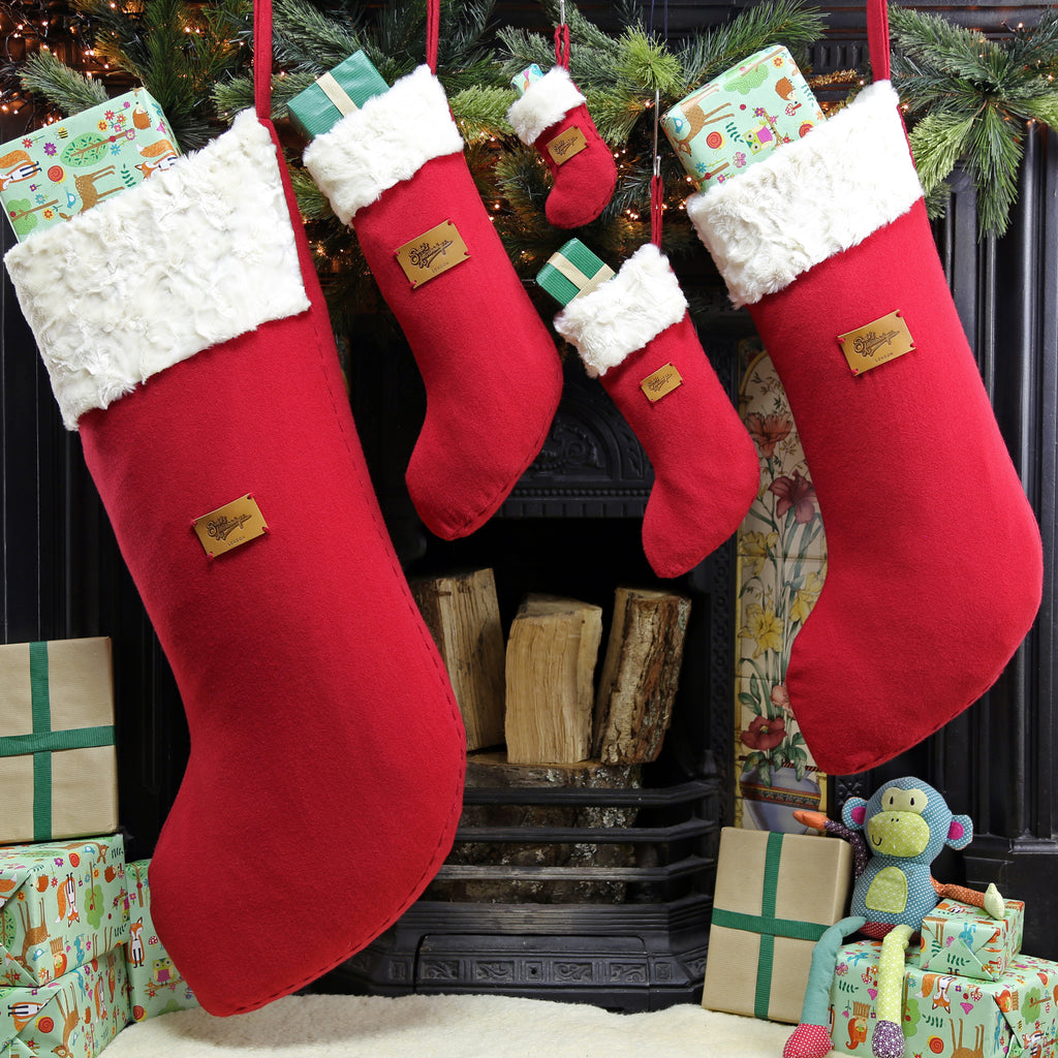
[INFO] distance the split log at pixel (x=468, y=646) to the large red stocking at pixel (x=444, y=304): 0.62 m
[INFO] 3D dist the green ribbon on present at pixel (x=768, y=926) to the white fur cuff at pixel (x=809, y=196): 0.91 m
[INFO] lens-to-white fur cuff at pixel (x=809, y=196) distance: 1.53 m
